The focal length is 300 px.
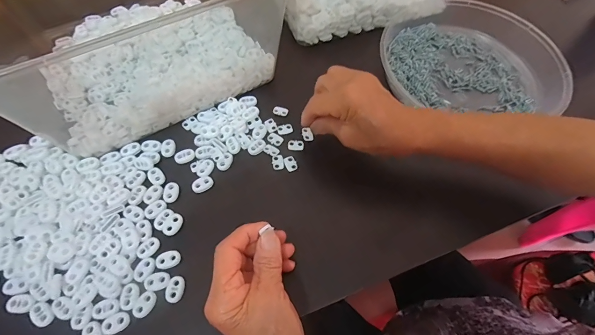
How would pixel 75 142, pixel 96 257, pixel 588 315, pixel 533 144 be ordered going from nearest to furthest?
pixel 533 144 < pixel 96 257 < pixel 75 142 < pixel 588 315

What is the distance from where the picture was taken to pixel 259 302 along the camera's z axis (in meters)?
0.22

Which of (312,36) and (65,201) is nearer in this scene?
(65,201)

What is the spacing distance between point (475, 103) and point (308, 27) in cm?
24.9

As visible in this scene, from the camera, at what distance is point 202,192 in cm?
32.9

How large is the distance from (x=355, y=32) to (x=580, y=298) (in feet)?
1.92

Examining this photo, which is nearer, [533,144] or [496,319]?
[533,144]

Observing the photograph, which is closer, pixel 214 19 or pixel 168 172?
pixel 168 172

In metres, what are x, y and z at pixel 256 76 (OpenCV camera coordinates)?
(-0.053, -0.118, 0.393)

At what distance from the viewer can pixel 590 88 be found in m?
0.64

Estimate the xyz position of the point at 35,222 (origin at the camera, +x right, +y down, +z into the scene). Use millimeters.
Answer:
(-256, 54, 298)

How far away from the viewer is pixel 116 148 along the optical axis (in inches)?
13.71

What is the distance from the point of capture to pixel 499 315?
1.171ft

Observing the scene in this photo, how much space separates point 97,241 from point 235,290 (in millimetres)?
159

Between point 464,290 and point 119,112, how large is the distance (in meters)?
0.63

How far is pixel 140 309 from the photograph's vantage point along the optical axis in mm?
271

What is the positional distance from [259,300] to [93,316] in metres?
0.16

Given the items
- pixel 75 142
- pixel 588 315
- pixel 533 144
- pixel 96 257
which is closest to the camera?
pixel 533 144

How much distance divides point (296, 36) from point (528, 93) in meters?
0.33

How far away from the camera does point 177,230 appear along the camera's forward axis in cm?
30.9

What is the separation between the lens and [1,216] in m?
0.30

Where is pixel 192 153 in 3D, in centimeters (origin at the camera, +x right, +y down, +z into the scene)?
(-12.1, -1.6, 35.0)

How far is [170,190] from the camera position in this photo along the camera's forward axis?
327mm
